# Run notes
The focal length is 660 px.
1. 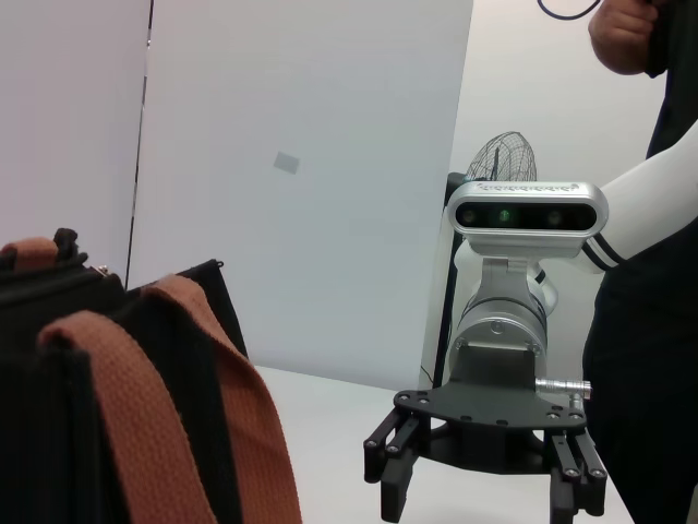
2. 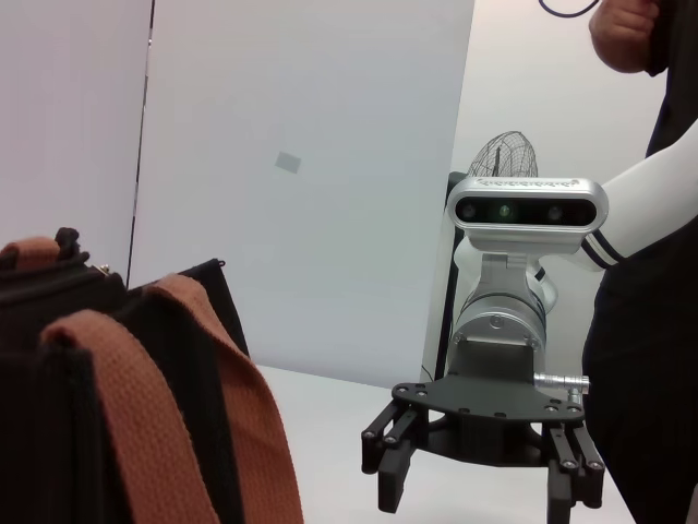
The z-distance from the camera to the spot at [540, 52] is 2.11 m.
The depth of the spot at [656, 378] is 0.93 m.
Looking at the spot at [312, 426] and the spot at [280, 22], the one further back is the spot at [280, 22].
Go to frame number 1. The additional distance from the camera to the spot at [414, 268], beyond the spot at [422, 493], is 0.25 m.
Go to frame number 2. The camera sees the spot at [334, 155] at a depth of 0.81 m.
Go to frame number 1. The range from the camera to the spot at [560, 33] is 2.09 m.
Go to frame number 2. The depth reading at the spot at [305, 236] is 0.84 m.
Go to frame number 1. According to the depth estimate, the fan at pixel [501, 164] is 2.20 m from the camera.
